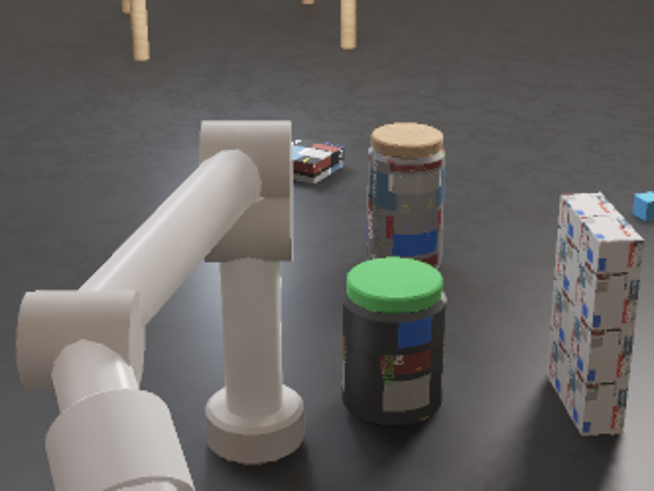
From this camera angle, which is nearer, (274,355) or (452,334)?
(274,355)

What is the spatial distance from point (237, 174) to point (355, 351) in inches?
8.44

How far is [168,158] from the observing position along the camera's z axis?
1.606 metres

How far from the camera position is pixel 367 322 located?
3.142 ft

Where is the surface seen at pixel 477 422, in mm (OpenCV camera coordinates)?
(129, 152, 1003)

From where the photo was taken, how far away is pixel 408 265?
39.45 inches

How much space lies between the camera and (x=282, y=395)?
3.183ft

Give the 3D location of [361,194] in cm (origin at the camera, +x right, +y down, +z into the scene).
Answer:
(4.4, -6.5, 148.4)

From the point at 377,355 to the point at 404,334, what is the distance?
3.1 centimetres

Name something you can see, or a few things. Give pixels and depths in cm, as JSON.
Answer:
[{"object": "jar", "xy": [406, 194], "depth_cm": 121.2}, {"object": "box", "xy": [593, 312], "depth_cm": 93.3}]

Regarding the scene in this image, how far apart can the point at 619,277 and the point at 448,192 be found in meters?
0.579

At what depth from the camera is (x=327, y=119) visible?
1762mm

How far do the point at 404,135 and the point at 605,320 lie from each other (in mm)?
366

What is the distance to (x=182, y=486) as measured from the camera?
635mm

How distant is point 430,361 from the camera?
0.978 metres

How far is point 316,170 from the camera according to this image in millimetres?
1512

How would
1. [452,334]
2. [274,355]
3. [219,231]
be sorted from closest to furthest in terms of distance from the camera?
1. [219,231]
2. [274,355]
3. [452,334]
